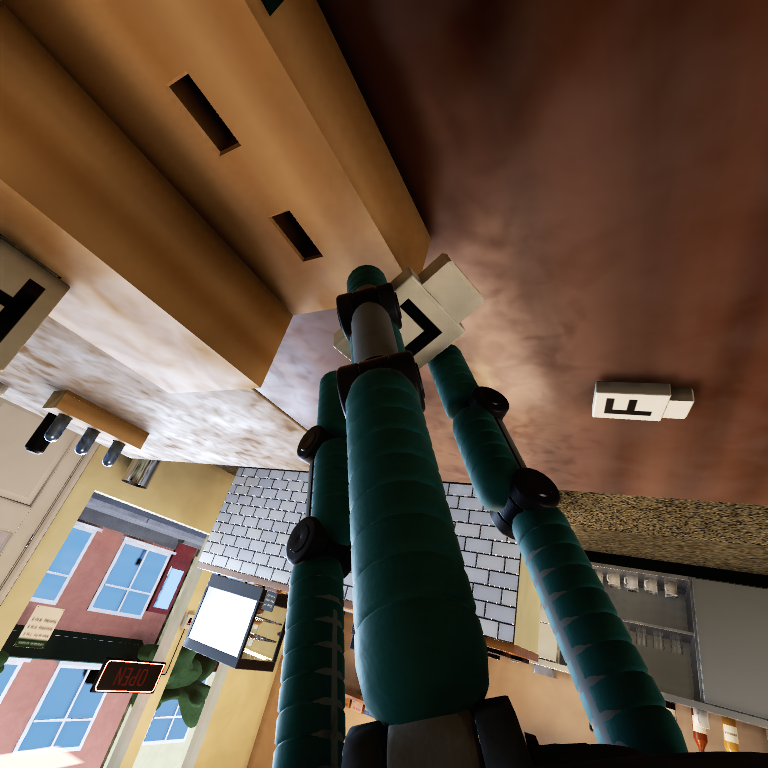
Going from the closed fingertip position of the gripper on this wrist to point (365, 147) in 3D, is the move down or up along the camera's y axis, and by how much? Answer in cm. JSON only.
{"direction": "up", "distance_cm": 8.7}

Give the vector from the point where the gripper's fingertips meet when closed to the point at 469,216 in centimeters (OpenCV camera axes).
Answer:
(4.1, -7.3, 3.4)

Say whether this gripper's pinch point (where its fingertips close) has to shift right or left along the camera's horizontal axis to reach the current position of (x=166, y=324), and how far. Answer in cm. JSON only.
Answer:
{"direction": "left", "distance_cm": 9.8}

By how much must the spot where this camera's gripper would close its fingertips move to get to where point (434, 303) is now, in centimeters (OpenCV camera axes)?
(1.9, -2.2, -0.6)

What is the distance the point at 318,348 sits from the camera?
351mm

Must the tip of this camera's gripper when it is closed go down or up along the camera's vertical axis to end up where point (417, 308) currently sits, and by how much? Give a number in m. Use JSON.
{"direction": "up", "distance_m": 0.020}

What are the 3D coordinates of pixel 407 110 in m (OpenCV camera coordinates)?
(0.010, -0.112, 0.174)

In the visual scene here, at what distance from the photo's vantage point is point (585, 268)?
219mm

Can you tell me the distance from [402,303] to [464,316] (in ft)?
0.088

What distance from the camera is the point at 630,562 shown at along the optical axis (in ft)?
11.227

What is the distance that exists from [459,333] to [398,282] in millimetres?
34

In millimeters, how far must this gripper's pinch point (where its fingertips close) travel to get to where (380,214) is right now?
63

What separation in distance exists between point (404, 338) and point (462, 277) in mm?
34

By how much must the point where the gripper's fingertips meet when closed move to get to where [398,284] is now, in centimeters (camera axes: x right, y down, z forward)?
(0.5, -2.9, -1.1)

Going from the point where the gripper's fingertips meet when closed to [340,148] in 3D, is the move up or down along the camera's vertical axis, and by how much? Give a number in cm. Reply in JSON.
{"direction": "up", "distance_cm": 7.8}

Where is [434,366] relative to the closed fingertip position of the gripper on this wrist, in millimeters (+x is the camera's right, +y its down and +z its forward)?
(21, 2, 7)

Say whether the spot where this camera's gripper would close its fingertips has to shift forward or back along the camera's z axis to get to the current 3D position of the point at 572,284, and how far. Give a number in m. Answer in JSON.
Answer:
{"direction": "forward", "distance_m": 0.054}

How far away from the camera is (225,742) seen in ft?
13.830

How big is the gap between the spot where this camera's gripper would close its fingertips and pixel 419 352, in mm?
16

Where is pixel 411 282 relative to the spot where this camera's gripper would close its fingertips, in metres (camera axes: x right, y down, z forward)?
(0.010, -0.029, -0.013)
